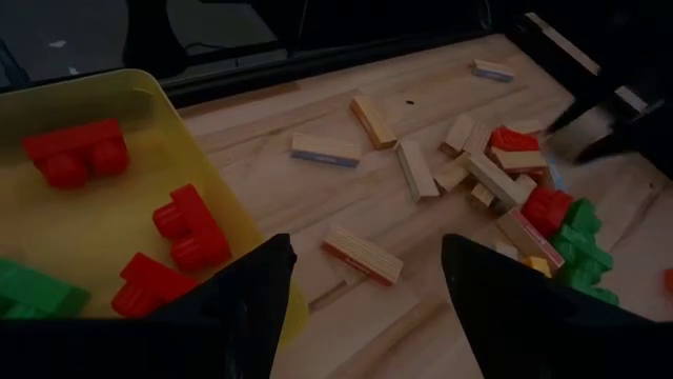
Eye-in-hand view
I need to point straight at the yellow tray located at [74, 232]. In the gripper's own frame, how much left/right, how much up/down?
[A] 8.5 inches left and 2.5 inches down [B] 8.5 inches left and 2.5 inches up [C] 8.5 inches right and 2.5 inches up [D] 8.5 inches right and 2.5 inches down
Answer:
A
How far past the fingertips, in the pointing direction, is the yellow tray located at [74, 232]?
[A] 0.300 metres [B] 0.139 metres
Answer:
B
